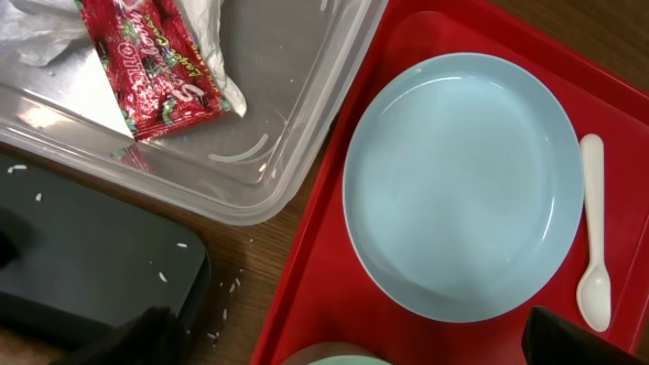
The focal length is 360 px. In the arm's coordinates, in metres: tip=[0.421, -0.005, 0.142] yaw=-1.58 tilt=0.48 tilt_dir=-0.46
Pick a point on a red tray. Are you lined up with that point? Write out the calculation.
Red tray: pixel (461, 358)
Where the gripper would land: (302, 245)
Error right in the picture ≈ 0.125 m
Error up in the picture ≈ -0.094 m
Picture right, in the arm's axes = (cos(yaw), sin(yaw)) = (cos(-1.58), sin(-1.58)) = (-0.009, -1.000)
Picture up, in the arm's axes = (-sin(yaw), cos(yaw)) = (1.000, -0.009)
Move = error right × picture right + error up × picture up = 0.125 × (-0.009, -1.000) + (-0.094) × (1.000, -0.009) = (-0.095, -0.124) m
New position = tip + move = (0.421, -0.005) + (-0.095, -0.124) = (0.326, -0.129) m
Length of the move = √((-0.095)² + (-0.124)²) = 0.156 m
Lined up (within 0.02 m)? 0.156 ≥ 0.02, so no
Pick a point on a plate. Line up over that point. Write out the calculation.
Plate: pixel (464, 174)
Where the gripper would land: (302, 245)
Error right in the picture ≈ 0.119 m
Error up in the picture ≈ 0.049 m
Picture right, in the arm's axes = (cos(yaw), sin(yaw)) = (cos(-1.58), sin(-1.58)) = (-0.009, -1.000)
Picture up, in the arm's axes = (-sin(yaw), cos(yaw)) = (1.000, -0.009)
Move = error right × picture right + error up × picture up = 0.119 × (-0.009, -1.000) + 0.049 × (1.000, -0.009) = (0.048, -0.119) m
New position = tip + move = (0.421, -0.005) + (0.048, -0.119) = (0.469, -0.124) m
Length of the move = √(0.048² + (-0.119)²) = 0.128 m
Lined up before the move (within 0.02 m)? 0.128 ≥ 0.02, so no
